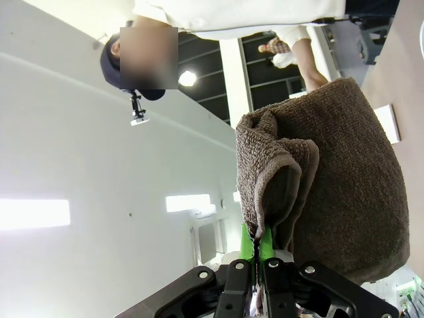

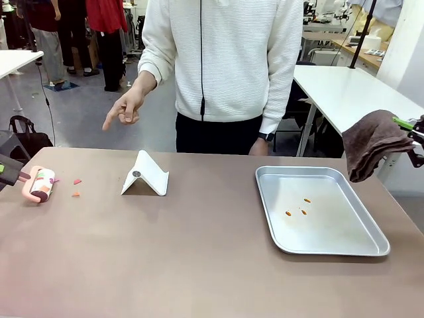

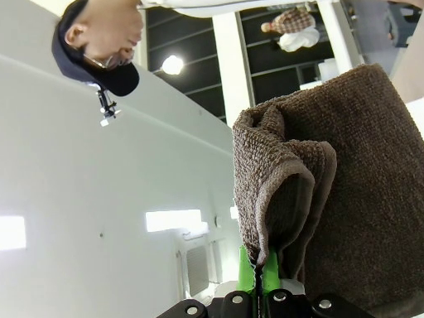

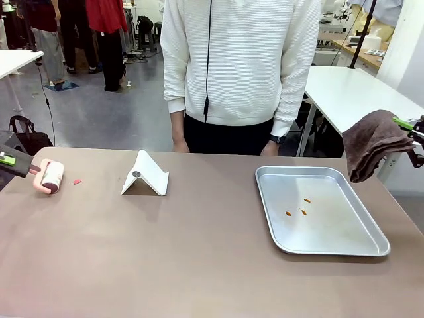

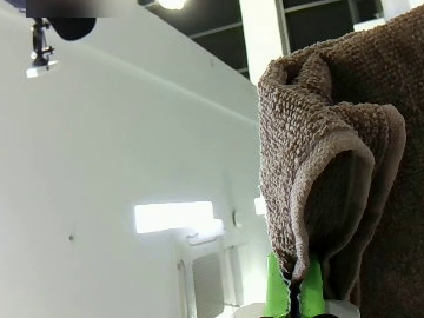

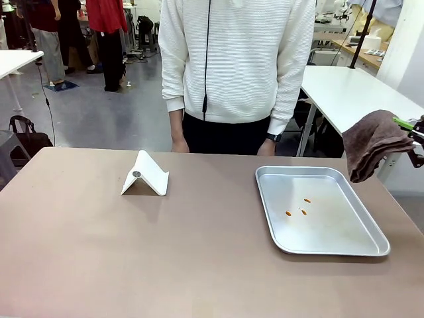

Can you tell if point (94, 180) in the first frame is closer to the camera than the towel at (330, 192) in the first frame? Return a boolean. false
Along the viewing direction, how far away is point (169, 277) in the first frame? Looks like 93 inches.
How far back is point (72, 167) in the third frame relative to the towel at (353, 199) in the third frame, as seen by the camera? Point (72, 167) in the third frame sits 68 inches further back.
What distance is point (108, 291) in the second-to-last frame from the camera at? Depth: 88 inches.
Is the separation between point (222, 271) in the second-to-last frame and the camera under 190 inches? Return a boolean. true
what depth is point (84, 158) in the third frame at Roughly 78 inches from the viewpoint.
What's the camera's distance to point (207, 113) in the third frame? Point (207, 113) in the third frame sits about 173 inches away.
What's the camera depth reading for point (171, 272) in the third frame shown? 107 inches, roughly.
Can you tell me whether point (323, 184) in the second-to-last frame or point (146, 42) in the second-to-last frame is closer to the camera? The closer one is point (323, 184) in the second-to-last frame.
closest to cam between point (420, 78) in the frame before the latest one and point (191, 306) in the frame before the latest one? I'd say point (420, 78) in the frame before the latest one.
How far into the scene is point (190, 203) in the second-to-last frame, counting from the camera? Maybe 127 inches.
